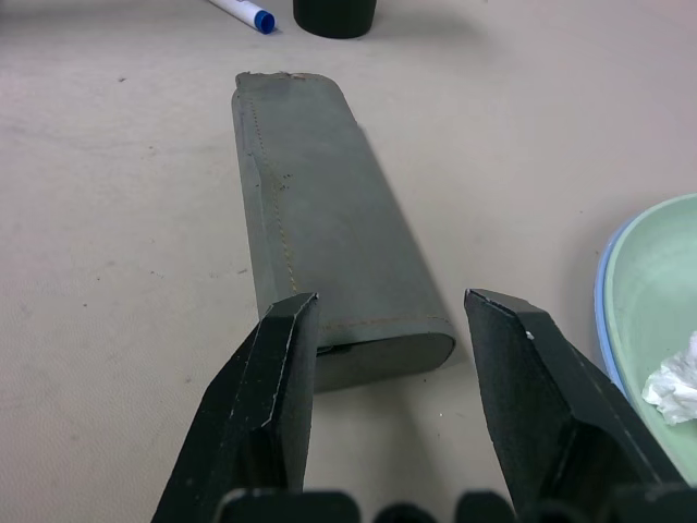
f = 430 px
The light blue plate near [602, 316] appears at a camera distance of 135 mm.
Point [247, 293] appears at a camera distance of 164 mm.
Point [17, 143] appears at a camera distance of 202 mm.
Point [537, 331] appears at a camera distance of 74 mm.
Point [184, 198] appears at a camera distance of 193 mm.
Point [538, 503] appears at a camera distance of 69 mm.
